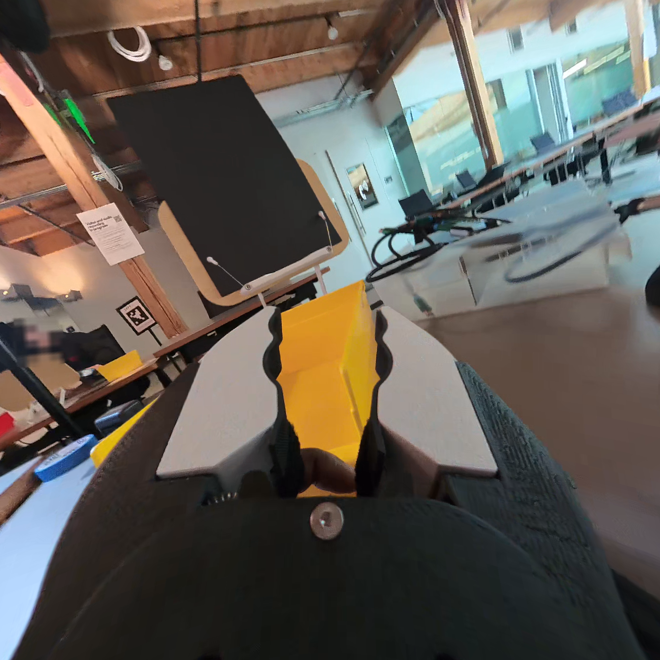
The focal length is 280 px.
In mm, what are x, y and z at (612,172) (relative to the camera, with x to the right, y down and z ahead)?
(4275, -2391, 4192)

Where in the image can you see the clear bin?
(535,264)

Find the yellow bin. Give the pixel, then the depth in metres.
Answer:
(321, 360), 0.452 metres

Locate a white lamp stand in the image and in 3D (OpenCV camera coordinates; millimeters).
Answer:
(285, 278), at (-91, -106, 569)

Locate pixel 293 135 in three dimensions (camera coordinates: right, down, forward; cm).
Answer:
(-63.2, -332.3, 473.4)

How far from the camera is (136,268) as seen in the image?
7.804 feet

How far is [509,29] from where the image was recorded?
4730 mm

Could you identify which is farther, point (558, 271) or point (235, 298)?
point (235, 298)

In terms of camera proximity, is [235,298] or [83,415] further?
[83,415]

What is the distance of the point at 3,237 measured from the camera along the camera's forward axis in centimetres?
455.3

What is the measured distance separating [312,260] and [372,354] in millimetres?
356

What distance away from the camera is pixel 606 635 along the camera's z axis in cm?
4.0

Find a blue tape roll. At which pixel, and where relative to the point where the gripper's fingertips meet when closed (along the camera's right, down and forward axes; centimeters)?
(64, 460), offset (-48.3, 24.8, 36.1)

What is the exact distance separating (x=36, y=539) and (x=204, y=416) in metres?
0.466

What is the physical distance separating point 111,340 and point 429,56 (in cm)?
660.1

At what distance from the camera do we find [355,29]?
410.0 cm

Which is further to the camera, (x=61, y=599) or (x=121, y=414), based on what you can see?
(x=121, y=414)

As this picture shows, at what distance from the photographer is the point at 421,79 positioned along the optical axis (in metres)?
4.905

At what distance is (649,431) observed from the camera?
156 millimetres

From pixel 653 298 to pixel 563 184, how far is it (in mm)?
234

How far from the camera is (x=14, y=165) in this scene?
10.392ft
